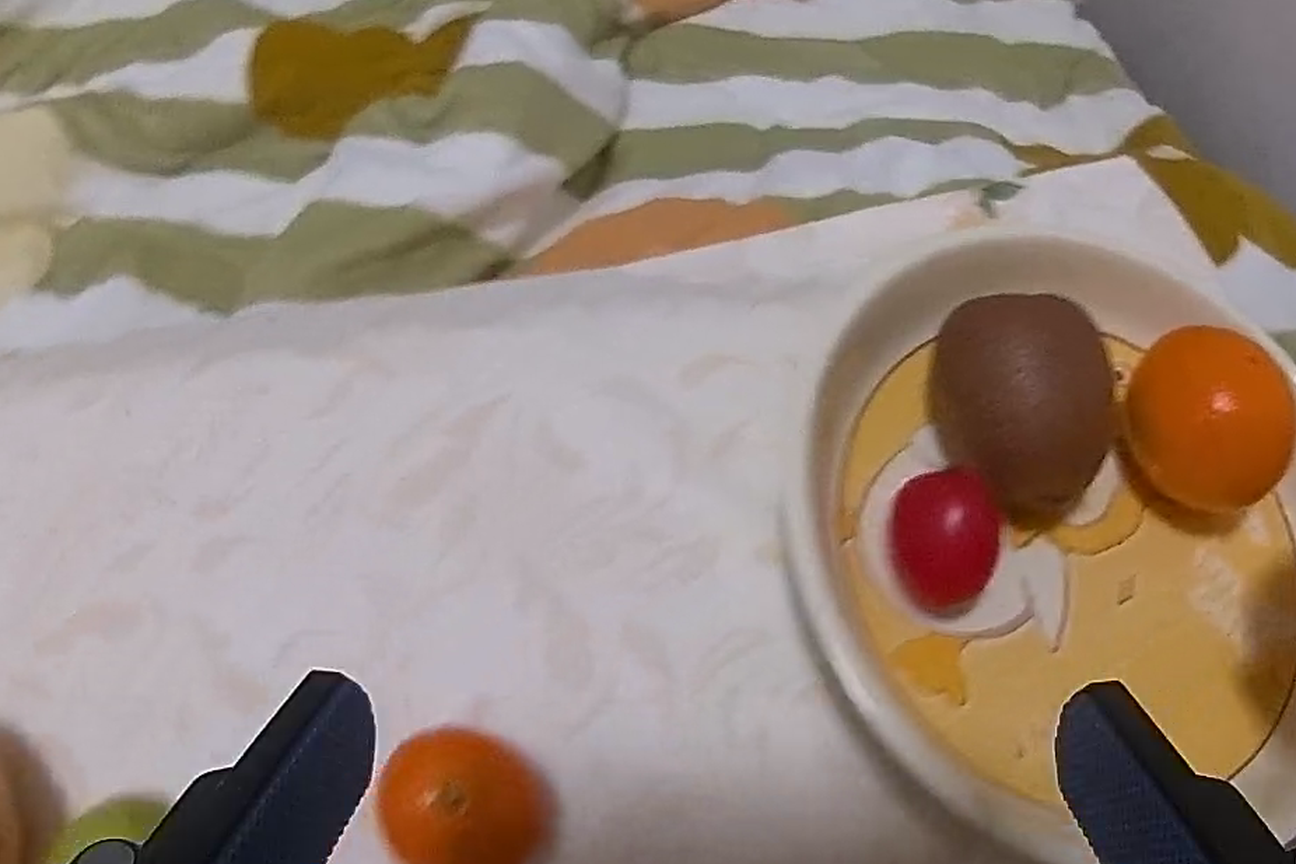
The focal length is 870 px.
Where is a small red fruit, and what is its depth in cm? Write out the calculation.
Position in the image: (946, 530)
Endpoints: (916, 476), (976, 597)
Size in pixels = sqrt((976 - 916)^2 + (597 - 476)^2) = 135 px
True size ≈ 3.4 cm
Distance from the camera = focal length * true size / size in pixels = 870 * 3.4 / 135 = 21.9 cm
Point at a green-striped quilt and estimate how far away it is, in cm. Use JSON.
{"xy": [301, 56], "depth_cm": 52.4}
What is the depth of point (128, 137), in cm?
49.7
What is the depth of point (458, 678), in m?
0.201
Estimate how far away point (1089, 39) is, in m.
0.713
